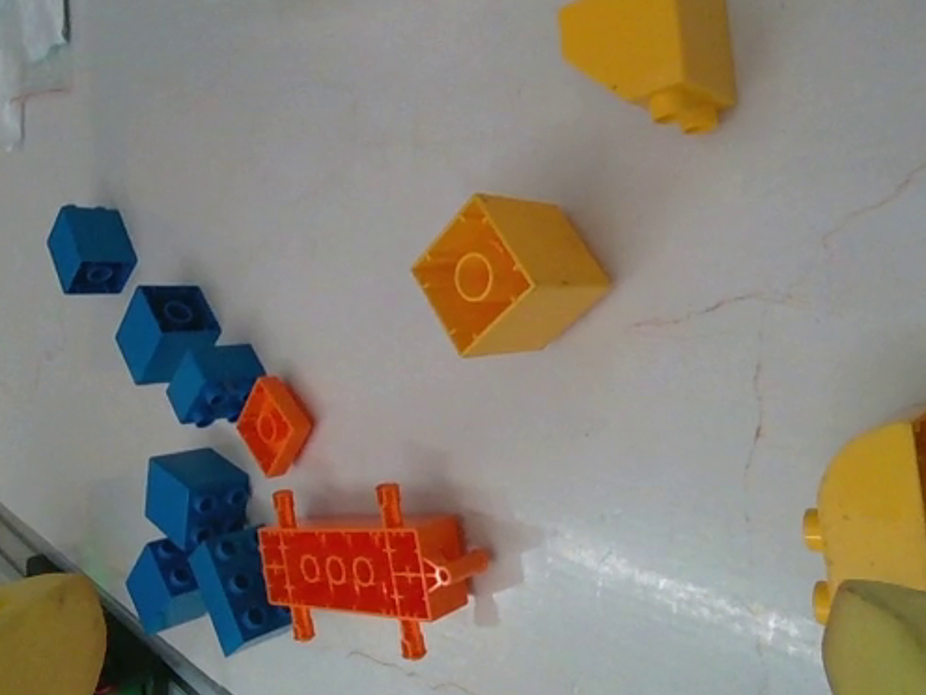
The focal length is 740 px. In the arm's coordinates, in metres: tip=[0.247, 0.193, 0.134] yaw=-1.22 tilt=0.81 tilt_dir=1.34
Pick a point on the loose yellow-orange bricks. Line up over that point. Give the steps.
Loose yellow-orange bricks: pixel (878, 510)
Spot straight below the gripper: (779, 463)
Error right in the picture ≈ 0.028 m
Error up in the picture ≈ -0.001 m
Picture right, in the arm's axes = (cos(yaw), sin(yaw)) = (cos(-1.22), sin(-1.22)) = (0.344, -0.939)
Picture up, in the arm's axes = (-sin(yaw), cos(yaw)) = (0.939, 0.344)
Move = error right × picture right + error up × picture up = 0.028 × (0.344, -0.939) + (-0.001) × (0.939, 0.344) = (0.009, -0.027) m
Target = tip + move = (0.247, 0.193) + (0.009, -0.027) = (0.256, 0.166) m
Distance to move = √(0.009² + (-0.027)²) = 0.028 m
Lined up before moving (within 0.02 m)? 0.028 ≥ 0.02, so no
